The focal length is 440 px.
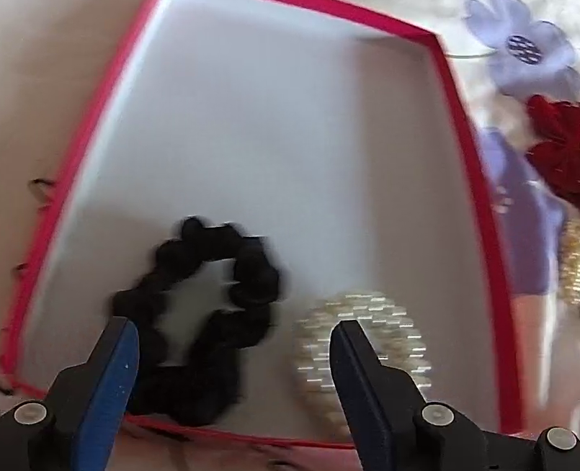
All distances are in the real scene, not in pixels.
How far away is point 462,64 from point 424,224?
0.20 m

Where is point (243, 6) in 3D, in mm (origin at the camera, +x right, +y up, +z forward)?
(-31, 167, 294)

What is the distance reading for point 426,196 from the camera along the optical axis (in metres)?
0.25

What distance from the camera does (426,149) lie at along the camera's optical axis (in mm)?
276

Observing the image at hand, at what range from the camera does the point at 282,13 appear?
0.988 feet

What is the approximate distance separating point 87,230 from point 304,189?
0.11m

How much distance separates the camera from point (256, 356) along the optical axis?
7.01 inches

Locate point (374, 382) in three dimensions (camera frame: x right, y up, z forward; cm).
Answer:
(1.9, -3.2, 9.2)

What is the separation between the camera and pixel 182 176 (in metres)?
0.21

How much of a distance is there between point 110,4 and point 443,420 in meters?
0.31

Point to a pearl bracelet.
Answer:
(381, 341)

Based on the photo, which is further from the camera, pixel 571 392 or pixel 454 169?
pixel 454 169

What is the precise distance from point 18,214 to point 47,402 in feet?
0.44

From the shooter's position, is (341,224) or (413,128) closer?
(341,224)

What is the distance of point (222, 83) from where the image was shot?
0.837ft

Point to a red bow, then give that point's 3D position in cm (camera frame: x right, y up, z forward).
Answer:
[561,150], at (23.7, 6.9, 32.8)

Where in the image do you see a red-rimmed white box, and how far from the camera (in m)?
[460,146], 0.265 m

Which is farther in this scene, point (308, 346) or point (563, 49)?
point (563, 49)

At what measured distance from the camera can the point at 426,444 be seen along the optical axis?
7.5 centimetres

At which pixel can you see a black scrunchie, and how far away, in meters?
[208,319], 0.172 meters

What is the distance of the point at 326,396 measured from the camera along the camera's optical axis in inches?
6.61
